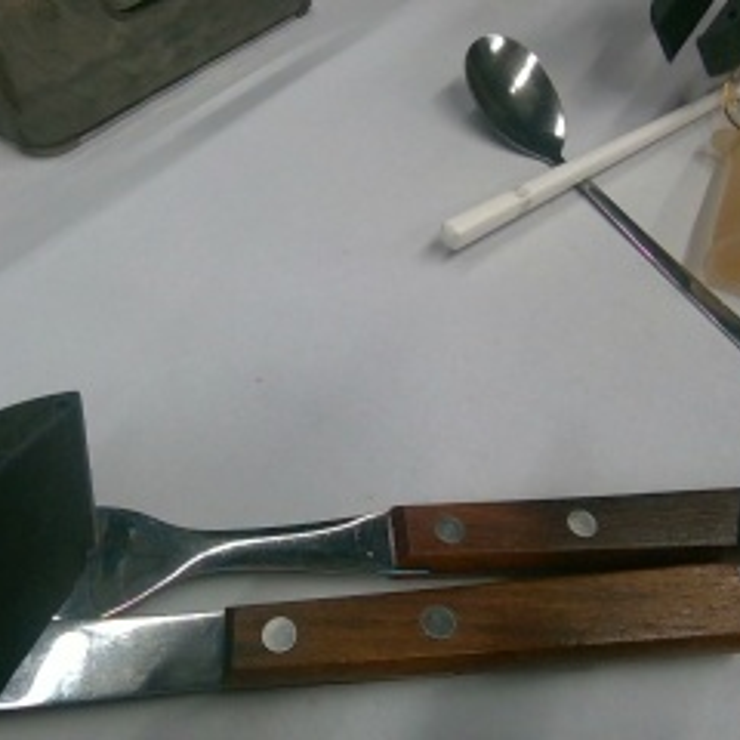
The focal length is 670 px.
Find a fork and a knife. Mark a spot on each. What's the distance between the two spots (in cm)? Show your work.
Fork: pixel (544, 534), depth ≈ 12.8 cm
Knife: pixel (664, 608), depth ≈ 12.0 cm
Gap across the image ≈ 2.3 cm
Depth gap = 12.8 - 12.0 = 0.8 cm
Straight-line distance = √(gap across the image² + depth gap²) = √(2.3² + 0.8²) = 2.4 cm
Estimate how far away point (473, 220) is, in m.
0.196
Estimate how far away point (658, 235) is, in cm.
20.9
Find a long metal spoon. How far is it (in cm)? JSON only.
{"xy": [510, 84], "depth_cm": 22.8}
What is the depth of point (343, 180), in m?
0.212
